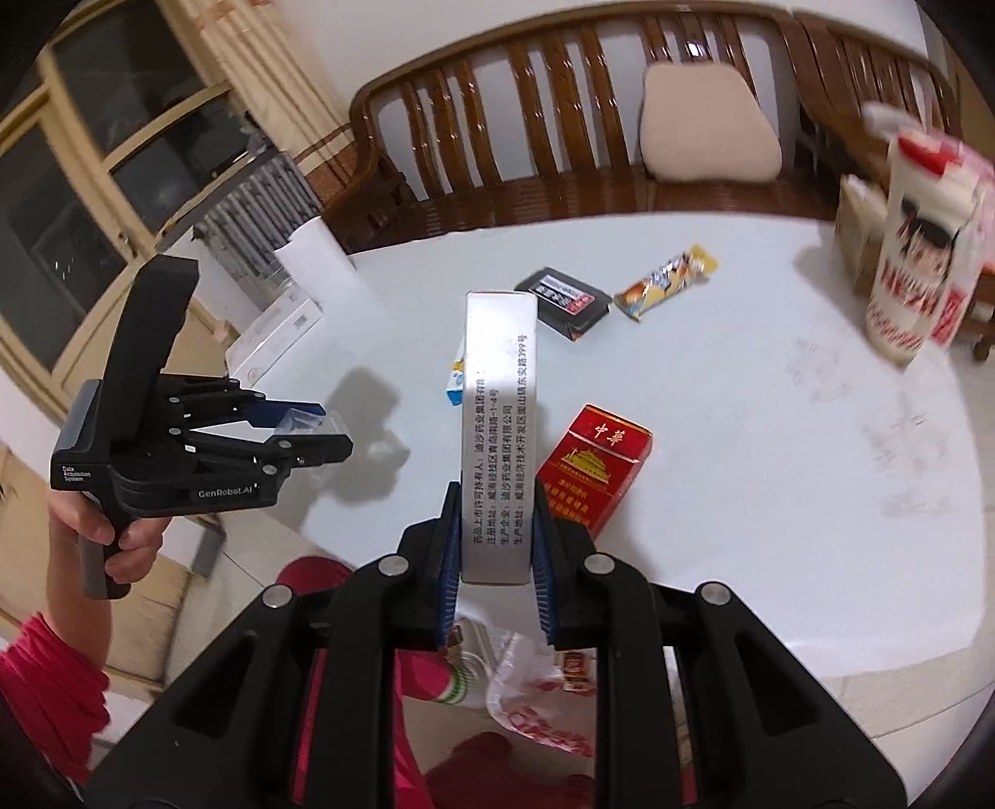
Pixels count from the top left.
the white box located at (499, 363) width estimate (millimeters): 19
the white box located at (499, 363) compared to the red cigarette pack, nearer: white box
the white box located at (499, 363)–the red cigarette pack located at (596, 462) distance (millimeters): 166
